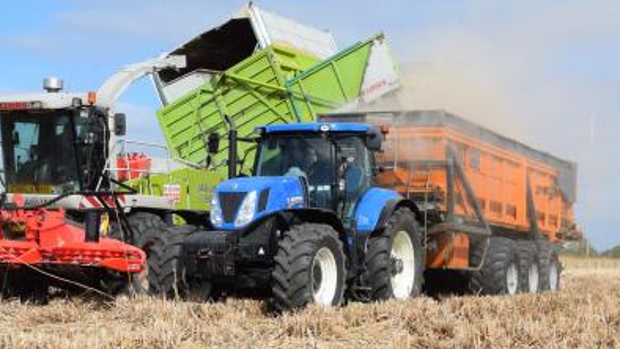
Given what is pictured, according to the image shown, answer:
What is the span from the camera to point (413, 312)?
9.00m

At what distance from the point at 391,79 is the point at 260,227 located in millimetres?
6060

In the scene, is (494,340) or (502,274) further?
(502,274)

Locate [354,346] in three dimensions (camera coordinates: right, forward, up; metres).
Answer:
(0.30, 6.99, -1.14)

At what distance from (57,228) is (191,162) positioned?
2.90 meters

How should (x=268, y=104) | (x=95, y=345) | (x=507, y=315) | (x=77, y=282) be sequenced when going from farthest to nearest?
1. (x=268, y=104)
2. (x=77, y=282)
3. (x=507, y=315)
4. (x=95, y=345)

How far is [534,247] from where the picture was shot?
52.0ft

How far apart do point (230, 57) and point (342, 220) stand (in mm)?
4612

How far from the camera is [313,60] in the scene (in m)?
14.7

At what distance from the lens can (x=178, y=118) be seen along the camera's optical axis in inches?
548

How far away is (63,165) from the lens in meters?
12.2

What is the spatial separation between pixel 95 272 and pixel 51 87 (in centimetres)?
292

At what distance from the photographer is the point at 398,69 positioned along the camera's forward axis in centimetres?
1566

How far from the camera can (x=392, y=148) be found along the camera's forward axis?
514 inches

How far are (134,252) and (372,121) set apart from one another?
443 centimetres

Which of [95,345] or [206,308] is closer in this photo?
[95,345]

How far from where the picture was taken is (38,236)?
11.0 m

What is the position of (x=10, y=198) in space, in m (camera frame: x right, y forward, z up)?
(-3.48, 12.16, -0.28)

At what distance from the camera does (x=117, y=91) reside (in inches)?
501

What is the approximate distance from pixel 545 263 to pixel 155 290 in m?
7.89

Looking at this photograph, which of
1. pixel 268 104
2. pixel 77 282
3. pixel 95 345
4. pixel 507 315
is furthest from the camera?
pixel 268 104

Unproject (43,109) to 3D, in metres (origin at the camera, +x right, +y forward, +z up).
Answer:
(-3.09, 12.16, 0.76)

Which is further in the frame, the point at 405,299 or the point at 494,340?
the point at 405,299
